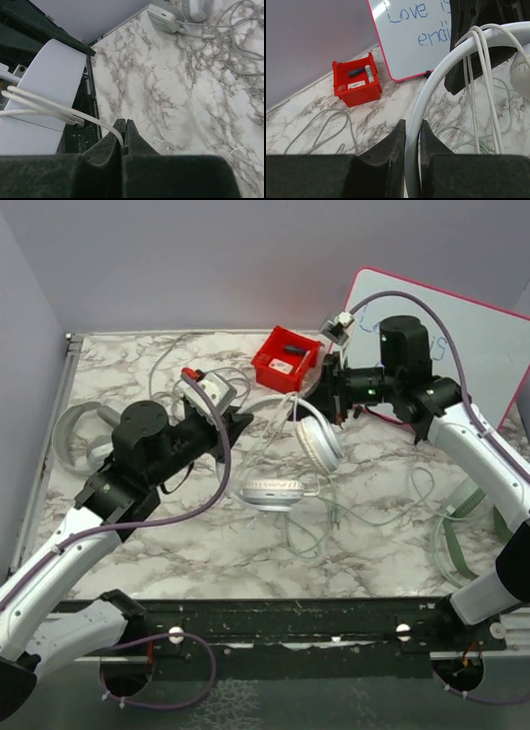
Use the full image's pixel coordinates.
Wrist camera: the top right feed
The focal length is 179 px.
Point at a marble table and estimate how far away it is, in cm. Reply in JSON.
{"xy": [382, 107], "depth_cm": 53.5}
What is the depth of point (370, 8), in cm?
50.8
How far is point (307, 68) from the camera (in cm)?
57.3
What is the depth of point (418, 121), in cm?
11.6
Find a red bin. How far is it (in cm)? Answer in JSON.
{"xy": [359, 92], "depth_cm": 50.2}
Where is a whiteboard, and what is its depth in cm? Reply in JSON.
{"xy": [411, 37], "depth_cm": 54.5}
